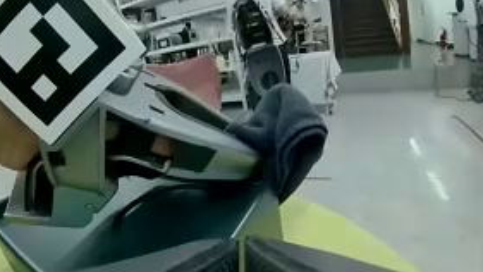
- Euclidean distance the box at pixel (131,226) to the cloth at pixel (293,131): 14 centimetres
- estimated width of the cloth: 6 centimetres
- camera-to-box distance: 18 centimetres
